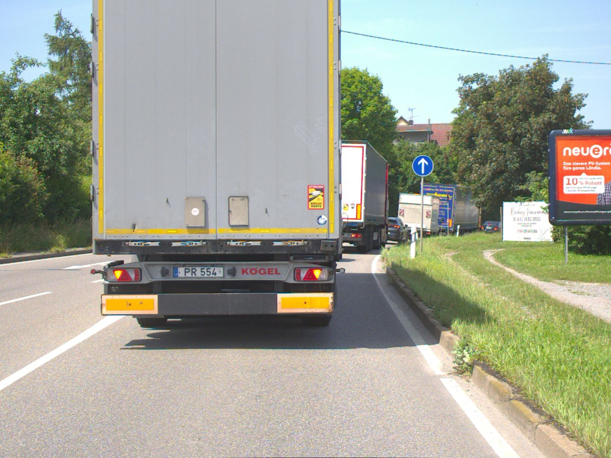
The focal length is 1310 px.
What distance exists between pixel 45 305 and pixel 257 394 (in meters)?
9.68

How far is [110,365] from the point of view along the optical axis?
1256 centimetres

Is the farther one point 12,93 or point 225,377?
point 12,93

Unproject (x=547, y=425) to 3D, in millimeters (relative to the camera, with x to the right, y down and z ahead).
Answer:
(1537, 1241, 8306)

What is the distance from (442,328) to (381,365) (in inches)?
122

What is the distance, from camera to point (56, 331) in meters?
15.5

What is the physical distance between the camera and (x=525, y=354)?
10879mm

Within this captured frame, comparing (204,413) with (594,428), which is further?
(204,413)

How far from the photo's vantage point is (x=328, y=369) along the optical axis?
12.1 meters

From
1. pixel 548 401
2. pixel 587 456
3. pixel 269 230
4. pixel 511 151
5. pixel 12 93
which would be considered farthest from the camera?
pixel 511 151

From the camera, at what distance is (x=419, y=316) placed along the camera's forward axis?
17721mm

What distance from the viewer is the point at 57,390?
10707 mm

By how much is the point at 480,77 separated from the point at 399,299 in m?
51.4

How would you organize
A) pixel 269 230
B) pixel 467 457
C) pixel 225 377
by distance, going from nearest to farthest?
pixel 467 457
pixel 225 377
pixel 269 230

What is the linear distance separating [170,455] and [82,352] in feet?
18.8

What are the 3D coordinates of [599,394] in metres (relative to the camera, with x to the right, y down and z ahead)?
(2.00, 1.12, 8.91)

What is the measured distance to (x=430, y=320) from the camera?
17.0m

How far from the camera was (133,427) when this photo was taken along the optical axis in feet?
29.6

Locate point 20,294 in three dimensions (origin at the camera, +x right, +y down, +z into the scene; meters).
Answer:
(-4.69, 1.07, 21.58)

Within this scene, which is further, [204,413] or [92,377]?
[92,377]

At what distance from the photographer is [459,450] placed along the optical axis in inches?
323

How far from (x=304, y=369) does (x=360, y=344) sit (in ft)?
4.46

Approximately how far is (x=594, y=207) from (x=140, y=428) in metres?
31.9
